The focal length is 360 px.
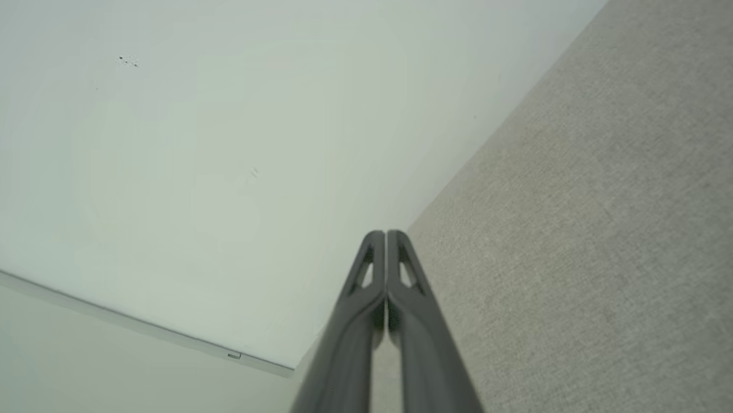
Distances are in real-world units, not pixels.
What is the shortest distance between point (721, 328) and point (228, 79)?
654mm

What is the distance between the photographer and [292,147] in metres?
0.66

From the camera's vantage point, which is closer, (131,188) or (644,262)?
(644,262)

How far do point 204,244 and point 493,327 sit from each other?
2.409 feet

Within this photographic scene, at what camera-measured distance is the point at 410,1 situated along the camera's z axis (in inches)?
20.15

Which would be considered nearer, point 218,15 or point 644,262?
point 644,262

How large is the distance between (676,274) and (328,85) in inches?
20.87

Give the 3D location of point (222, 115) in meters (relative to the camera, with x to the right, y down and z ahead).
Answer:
(-0.251, -0.159, 0.640)

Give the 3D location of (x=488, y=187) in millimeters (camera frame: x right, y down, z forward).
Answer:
(126, -19, 363)

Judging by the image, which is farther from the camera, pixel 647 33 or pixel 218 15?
pixel 218 15

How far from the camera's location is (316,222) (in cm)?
75.2

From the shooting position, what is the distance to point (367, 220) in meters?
0.73

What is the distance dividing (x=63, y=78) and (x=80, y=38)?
9.0 centimetres

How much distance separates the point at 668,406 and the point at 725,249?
7.5 centimetres

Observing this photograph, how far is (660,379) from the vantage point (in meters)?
0.15

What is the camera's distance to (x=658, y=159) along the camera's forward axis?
7.87 inches

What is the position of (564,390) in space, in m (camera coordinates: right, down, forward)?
(0.108, 0.101, 0.184)

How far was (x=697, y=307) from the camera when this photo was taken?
148mm

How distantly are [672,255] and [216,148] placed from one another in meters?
0.68

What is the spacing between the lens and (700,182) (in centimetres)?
17.2

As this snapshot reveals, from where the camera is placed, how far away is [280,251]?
31.85 inches

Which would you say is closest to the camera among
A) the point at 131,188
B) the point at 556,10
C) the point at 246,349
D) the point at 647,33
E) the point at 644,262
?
the point at 644,262

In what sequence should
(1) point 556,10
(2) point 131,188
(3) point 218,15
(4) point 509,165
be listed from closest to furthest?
(4) point 509,165 < (1) point 556,10 < (3) point 218,15 < (2) point 131,188
